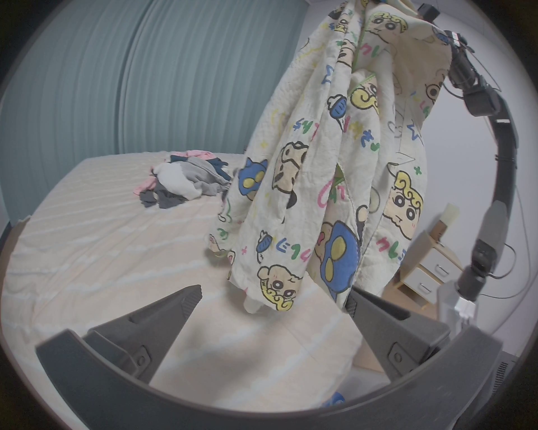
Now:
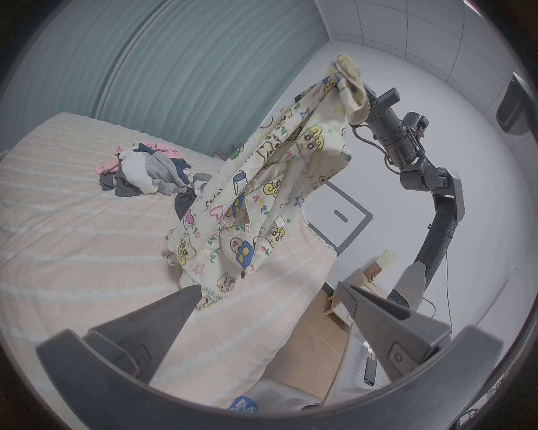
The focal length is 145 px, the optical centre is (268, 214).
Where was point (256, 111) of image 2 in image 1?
[270, 96]
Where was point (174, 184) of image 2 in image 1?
[217, 183]
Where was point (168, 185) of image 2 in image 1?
[211, 186]
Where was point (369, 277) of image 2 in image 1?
[436, 238]
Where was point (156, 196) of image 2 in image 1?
[202, 199]
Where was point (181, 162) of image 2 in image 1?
[217, 161]
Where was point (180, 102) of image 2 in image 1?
[194, 113]
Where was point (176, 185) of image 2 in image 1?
[218, 183]
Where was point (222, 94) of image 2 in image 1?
[231, 91]
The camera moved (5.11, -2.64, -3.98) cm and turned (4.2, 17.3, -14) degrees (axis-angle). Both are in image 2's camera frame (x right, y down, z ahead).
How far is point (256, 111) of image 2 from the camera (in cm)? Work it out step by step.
Same point in image 1: (270, 96)
Lens distortion: too large to triangulate
Depth by eye ≈ 163.9 cm
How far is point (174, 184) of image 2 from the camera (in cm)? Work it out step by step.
Same point in image 1: (217, 183)
Lens distortion: too large to triangulate
Depth by eye ≈ 49.9 cm
